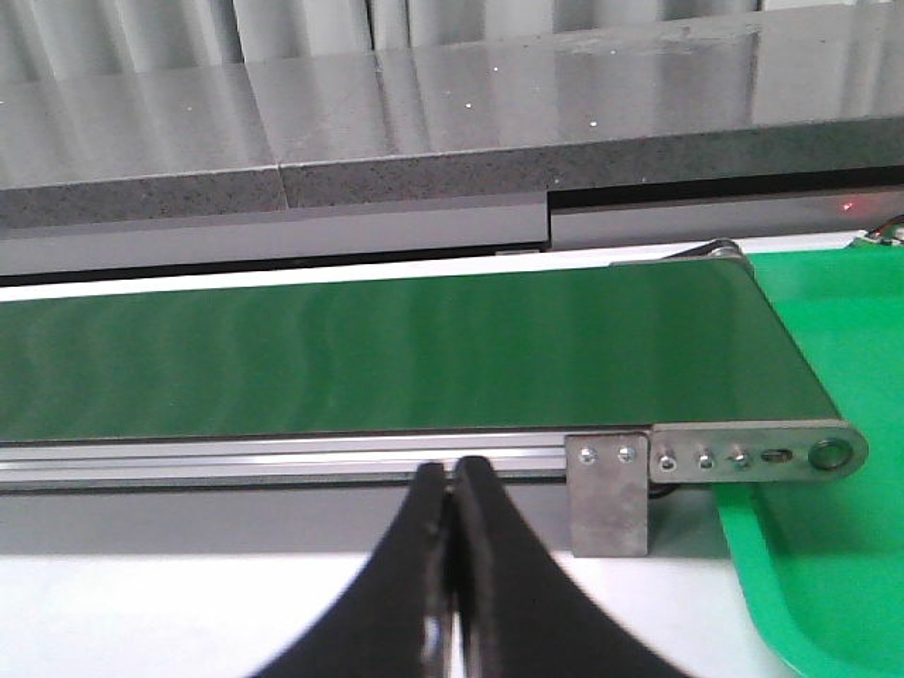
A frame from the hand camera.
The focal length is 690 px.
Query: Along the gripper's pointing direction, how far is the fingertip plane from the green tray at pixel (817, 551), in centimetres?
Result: 15.1 centimetres ahead.
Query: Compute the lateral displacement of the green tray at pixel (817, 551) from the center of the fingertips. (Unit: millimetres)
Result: Close to 155 millimetres to the right.
